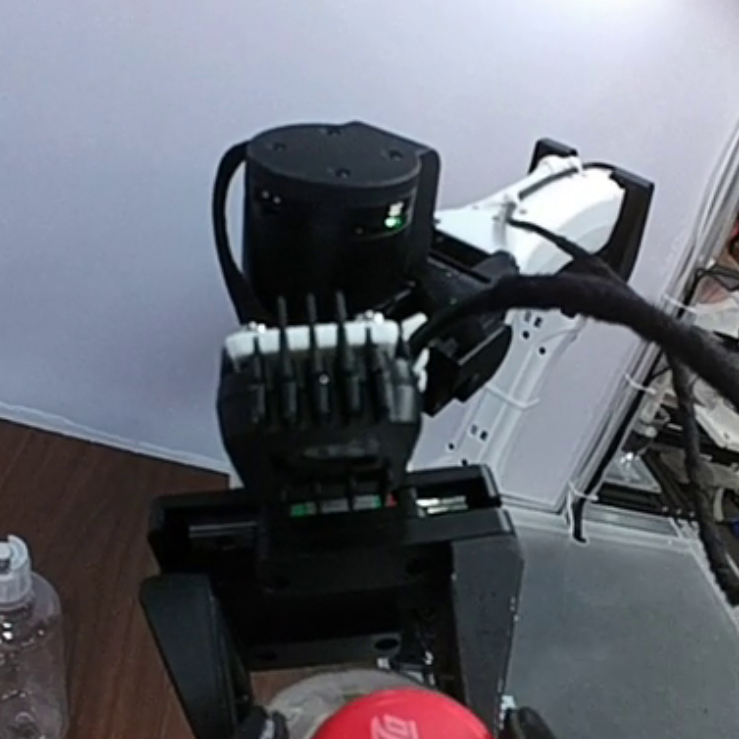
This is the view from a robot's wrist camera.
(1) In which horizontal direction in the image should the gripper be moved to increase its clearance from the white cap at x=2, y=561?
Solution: right
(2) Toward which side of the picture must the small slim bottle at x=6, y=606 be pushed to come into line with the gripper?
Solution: right
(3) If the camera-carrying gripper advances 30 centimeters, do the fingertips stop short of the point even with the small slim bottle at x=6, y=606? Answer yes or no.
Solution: no
